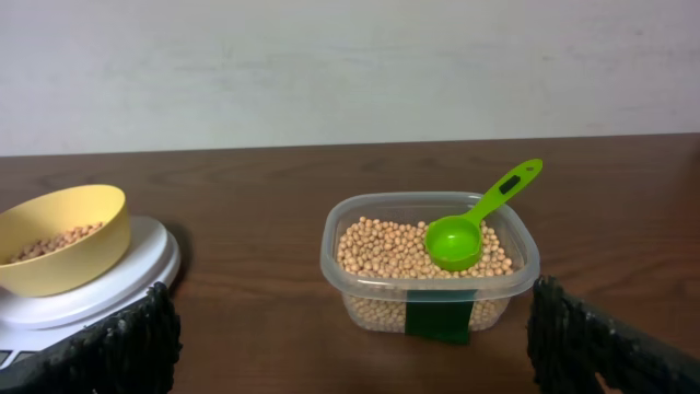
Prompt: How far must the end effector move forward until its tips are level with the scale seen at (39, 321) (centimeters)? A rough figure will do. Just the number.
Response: 13

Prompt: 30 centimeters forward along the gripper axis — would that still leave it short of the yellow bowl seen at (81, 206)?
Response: No.

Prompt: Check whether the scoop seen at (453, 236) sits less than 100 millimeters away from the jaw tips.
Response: No.

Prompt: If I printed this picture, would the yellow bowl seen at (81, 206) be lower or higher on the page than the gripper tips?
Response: Higher.

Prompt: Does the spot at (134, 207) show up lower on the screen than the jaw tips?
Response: No.

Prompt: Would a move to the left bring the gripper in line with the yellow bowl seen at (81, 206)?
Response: Yes.

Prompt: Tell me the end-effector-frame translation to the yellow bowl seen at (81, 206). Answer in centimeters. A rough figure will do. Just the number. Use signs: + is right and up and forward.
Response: (-27, -8, 24)

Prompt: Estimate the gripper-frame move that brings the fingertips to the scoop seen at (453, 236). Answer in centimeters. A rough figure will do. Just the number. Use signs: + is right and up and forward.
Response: (9, -8, 18)

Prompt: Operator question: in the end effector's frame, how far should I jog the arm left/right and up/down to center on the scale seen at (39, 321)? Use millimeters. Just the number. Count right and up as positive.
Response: (-239, -131)

